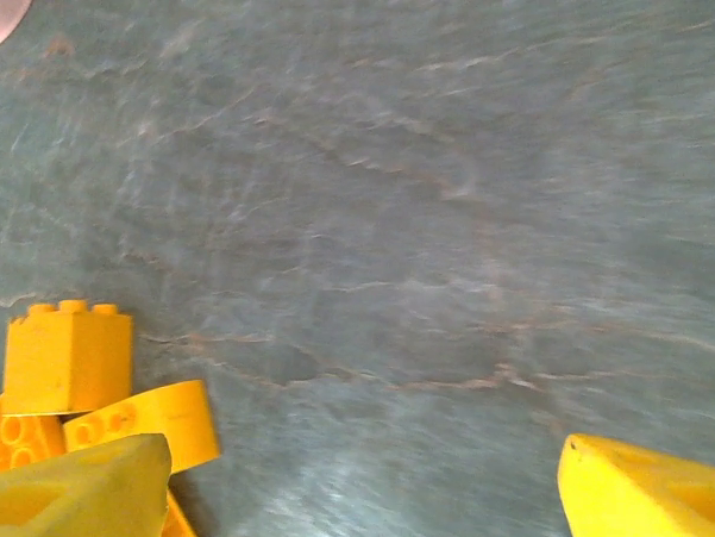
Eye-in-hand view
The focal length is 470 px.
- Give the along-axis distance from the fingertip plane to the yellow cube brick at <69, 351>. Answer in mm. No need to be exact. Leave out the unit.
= 74
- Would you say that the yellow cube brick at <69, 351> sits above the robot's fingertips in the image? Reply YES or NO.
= YES
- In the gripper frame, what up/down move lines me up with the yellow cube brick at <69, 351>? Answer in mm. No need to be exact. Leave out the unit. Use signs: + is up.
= -26
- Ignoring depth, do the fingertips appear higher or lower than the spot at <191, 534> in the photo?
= higher
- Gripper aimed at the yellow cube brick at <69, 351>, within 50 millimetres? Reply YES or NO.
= NO
